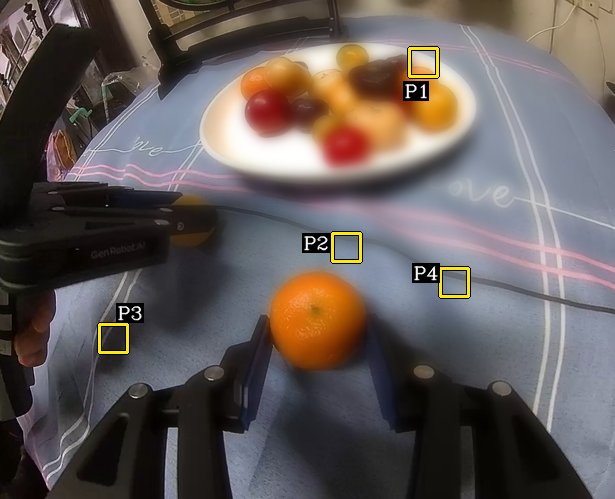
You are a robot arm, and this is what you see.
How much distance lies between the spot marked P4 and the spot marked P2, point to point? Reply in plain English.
distance from the spot marked P4 to the spot marked P2 is roughly 6.6 centimetres
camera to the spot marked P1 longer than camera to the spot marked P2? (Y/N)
Y
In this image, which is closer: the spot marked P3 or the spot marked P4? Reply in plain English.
Looking at the spot marked P3 and the spot marked P4, what sits nearer the lens is the spot marked P4.
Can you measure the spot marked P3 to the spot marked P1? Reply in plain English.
Going straight from the spot marked P3 to the spot marked P1 covers 39.4 centimetres.
